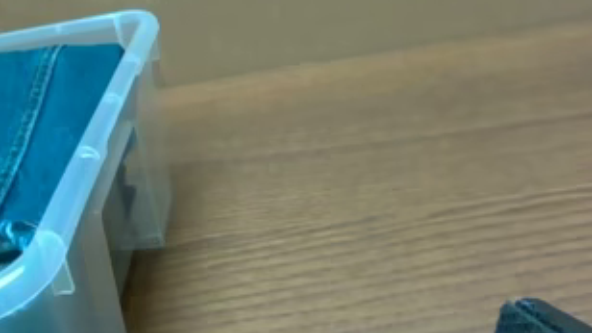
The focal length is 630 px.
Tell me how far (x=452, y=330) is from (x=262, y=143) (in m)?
0.23

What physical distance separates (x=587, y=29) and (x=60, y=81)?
489 mm

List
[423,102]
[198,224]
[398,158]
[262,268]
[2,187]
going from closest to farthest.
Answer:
[2,187] → [262,268] → [198,224] → [398,158] → [423,102]

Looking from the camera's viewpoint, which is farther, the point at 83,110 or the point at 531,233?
the point at 531,233

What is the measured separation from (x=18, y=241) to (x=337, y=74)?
42.0 cm

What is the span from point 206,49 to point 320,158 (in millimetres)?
208

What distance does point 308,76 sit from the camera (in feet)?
1.99

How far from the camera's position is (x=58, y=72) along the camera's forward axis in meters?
0.36

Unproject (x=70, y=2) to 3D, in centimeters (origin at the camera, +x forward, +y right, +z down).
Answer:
(58.2, -22.4, -16.1)

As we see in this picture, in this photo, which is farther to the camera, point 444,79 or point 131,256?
point 444,79

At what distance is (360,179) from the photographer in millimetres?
451

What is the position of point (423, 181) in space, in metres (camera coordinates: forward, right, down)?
(0.440, 0.083, 0.009)

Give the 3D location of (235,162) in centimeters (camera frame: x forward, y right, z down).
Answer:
(49.1, -4.9, -0.3)

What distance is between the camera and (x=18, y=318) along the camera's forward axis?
208mm

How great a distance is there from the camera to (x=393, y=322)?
0.34 m

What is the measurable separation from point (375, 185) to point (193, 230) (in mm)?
129

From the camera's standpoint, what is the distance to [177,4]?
23.38 inches

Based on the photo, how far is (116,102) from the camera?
0.976 ft

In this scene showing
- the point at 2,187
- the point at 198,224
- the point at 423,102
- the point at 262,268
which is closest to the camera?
the point at 2,187

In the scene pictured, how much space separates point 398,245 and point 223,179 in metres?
0.14

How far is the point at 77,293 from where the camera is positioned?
0.25 m

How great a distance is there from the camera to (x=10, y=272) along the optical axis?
0.19 meters

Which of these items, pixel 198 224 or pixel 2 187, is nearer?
pixel 2 187
